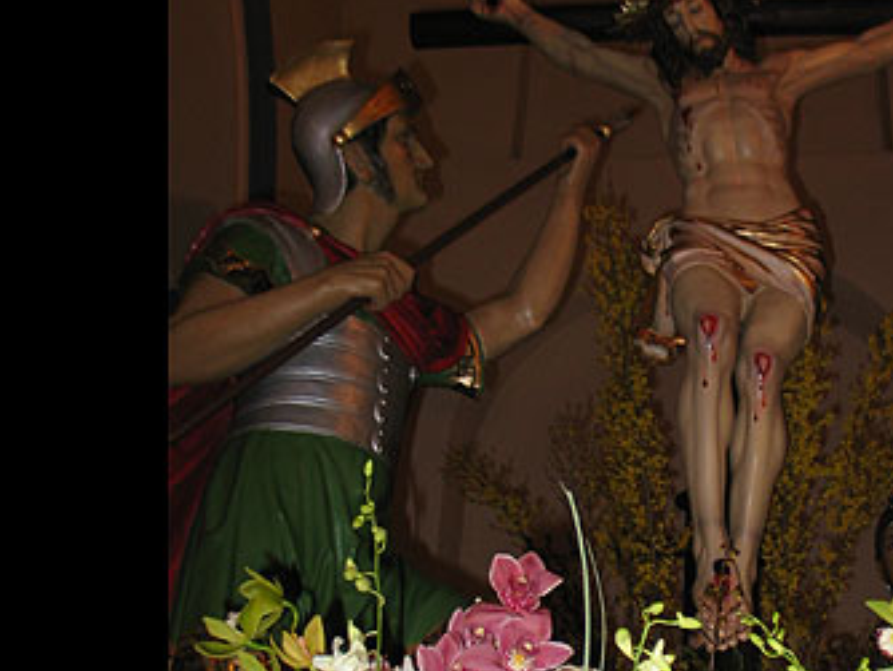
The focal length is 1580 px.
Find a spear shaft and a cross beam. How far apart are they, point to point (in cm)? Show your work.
Spear shaft: at (413, 260), depth ≈ 304.7 cm
Cross beam: at (763, 20), depth ≈ 438.3 cm
Gap in the image plane ≈ 115.1 cm
Depth gap = 438.3 - 304.7 = 133.6 cm
Total distance = √(gap in the image plane² + depth gap²) = √(115.1² + 133.6²) = 176.3 cm
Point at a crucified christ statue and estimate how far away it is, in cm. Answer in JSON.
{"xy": [731, 228], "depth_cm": 339.9}
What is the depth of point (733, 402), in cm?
319.6
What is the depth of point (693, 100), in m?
3.635
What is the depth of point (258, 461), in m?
2.793
